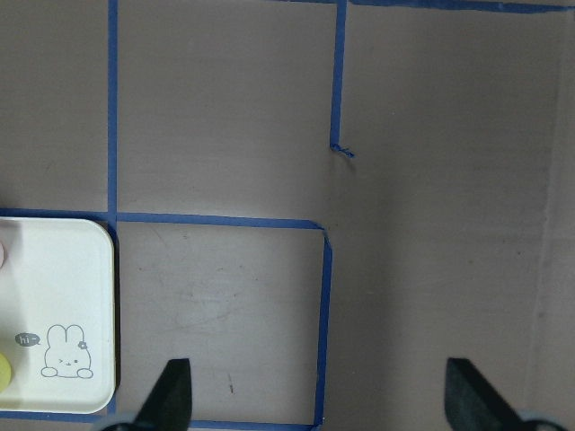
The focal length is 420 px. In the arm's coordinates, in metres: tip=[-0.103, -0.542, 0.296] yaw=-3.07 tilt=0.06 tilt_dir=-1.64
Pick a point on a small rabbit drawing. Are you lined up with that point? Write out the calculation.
Small rabbit drawing: at (66, 356)
Going straight down, the gripper lands at: (301, 254)
Offset right in the picture ≈ -0.271 m
Offset up in the picture ≈ -0.112 m
Picture right, in the arm's axes = (cos(yaw), sin(yaw)) = (cos(-3.07), sin(-3.07)) = (-0.997, -0.072)
Picture up, in the arm's axes = (-sin(yaw), cos(yaw)) = (0.072, -0.997)
Move = offset right * picture right + offset up * picture up = -0.271 * (-0.997, -0.072) + (-0.112) * (0.072, -0.997) = (0.262, 0.131) m
Goal = tip + move = (-0.103, -0.542) + (0.262, 0.131) = (0.159, -0.411) m
Length of the move = sqrt(0.262^2 + 0.131^2) = 0.293 m
Lined up (within 0.02 m)? 0.293 >= 0.02, so no
